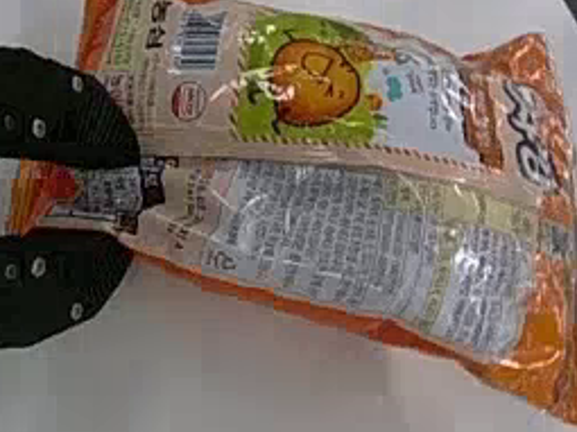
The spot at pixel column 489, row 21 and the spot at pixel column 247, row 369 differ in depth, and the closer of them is the spot at pixel column 247, row 369.
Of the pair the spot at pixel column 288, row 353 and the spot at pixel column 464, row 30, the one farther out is the spot at pixel column 464, row 30.
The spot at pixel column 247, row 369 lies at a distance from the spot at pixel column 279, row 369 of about 14 mm.
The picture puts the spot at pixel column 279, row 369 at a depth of 209 mm.
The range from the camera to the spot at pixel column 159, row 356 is 195 mm.
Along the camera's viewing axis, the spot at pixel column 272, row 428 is 197 mm out.
